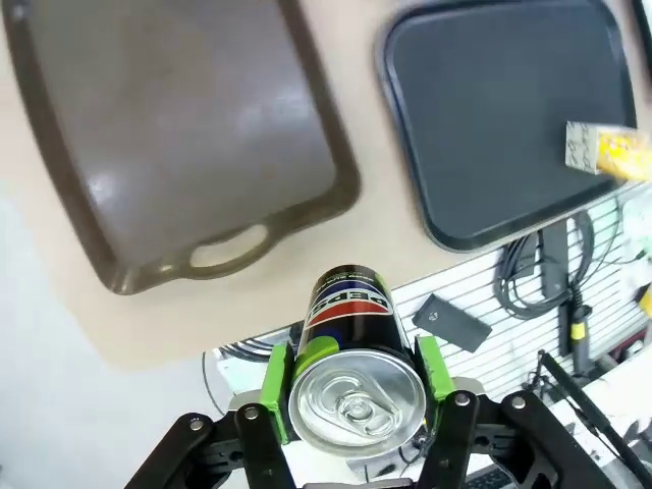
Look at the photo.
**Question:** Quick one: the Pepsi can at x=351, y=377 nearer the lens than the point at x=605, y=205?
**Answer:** Yes.

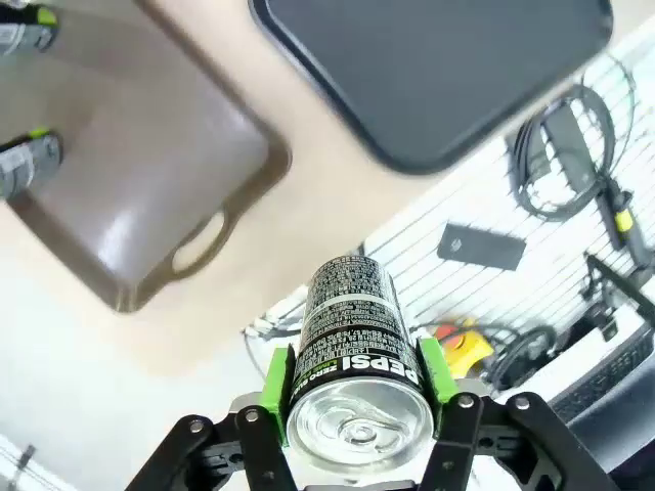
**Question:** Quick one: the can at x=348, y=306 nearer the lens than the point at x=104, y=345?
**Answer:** Yes.

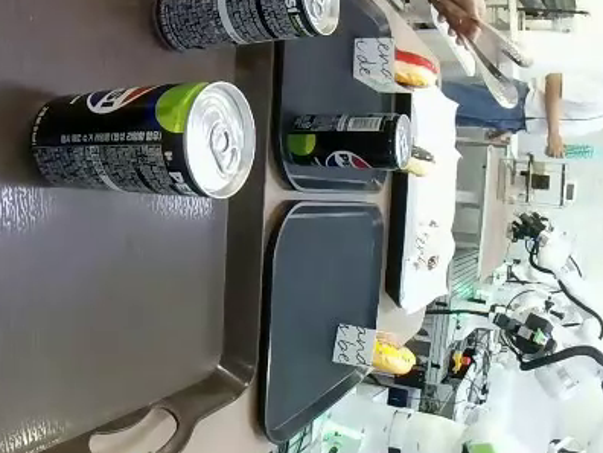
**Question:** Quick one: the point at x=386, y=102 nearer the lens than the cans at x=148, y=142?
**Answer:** No.

